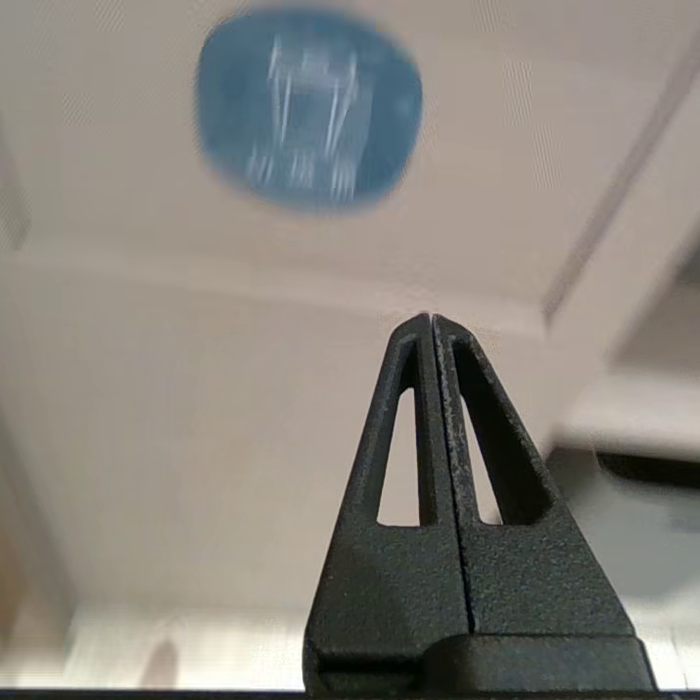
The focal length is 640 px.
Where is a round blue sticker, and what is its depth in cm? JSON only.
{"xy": [308, 86], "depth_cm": 26.8}
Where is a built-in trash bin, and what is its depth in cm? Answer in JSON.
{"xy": [674, 515], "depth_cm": 62.0}
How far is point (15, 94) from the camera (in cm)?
26.6
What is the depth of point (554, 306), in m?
0.369
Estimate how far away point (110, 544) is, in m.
0.565
